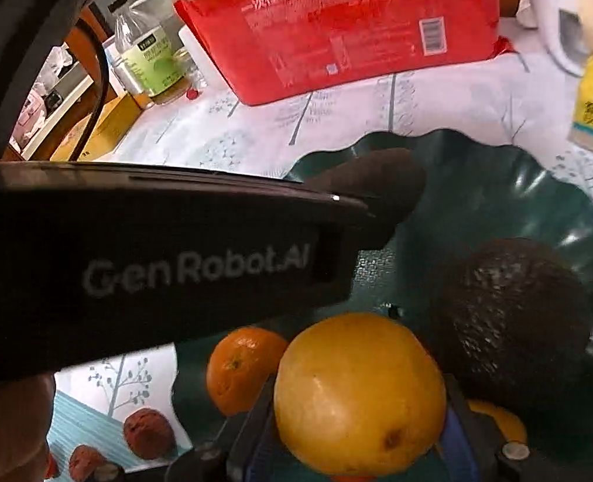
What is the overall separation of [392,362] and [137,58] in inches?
20.91

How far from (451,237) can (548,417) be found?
0.106 m

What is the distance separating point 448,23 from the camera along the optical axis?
0.837 feet

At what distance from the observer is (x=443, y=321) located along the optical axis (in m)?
0.120

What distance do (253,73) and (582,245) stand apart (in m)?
0.311

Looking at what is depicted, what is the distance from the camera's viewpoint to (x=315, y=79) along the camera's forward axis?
0.329 m

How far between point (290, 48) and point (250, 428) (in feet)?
1.016

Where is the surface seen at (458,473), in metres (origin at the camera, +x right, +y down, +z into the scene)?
(0.039, 0.058, 0.069)

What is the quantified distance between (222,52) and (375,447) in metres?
0.338

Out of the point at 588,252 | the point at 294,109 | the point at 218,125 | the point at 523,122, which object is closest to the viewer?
the point at 588,252

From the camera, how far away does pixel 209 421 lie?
0.527 feet

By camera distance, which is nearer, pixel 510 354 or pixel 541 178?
pixel 510 354

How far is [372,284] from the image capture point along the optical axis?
7.17 inches

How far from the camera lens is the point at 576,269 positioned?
0.129 m

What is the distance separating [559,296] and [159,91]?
0.550m

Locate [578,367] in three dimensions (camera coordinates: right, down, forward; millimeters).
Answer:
(97, 42, 90)

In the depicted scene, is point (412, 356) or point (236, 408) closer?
point (412, 356)

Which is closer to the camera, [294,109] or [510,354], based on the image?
[510,354]

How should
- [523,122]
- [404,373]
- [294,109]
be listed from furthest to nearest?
[294,109] > [523,122] > [404,373]

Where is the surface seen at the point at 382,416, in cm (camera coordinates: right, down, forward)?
(2.0, 4.2, 7.7)

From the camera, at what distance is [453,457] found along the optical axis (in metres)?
0.075

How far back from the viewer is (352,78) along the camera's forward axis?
32.4 centimetres

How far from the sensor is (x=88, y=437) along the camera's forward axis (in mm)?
210
